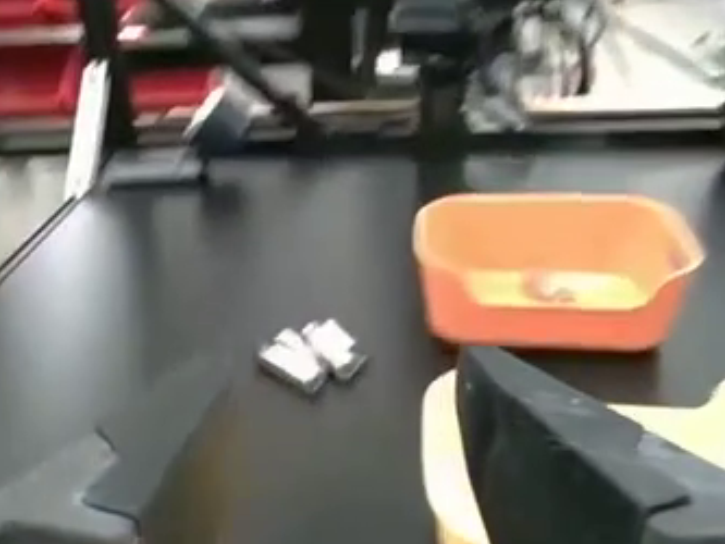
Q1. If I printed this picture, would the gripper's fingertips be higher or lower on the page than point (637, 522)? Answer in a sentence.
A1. In the picture, the gripper's fingertips appear higher than point (637, 522).

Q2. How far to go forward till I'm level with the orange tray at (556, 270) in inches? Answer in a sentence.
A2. It's 15.0 in.

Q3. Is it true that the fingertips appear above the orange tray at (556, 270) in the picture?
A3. No.

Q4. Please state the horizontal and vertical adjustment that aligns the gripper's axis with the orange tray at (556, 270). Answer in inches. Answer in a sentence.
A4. Move 7.7 in to the right and 5.4 in down.

